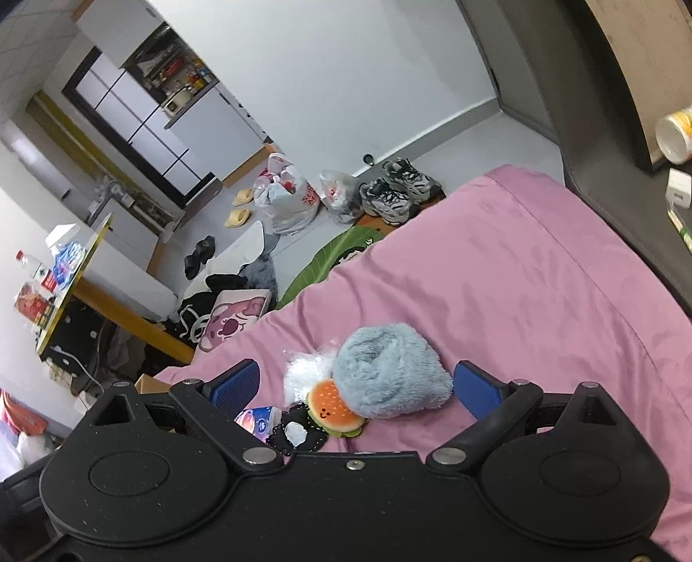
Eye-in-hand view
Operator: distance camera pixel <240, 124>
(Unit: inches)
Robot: About 80.7 inches.
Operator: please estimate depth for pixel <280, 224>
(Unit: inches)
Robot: It's roughly 54.6 inches from the lens.
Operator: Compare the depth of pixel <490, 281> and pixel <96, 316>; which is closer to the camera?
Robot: Pixel <490, 281> is nearer the lens.
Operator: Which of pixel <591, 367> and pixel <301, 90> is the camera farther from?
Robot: My answer is pixel <301, 90>.
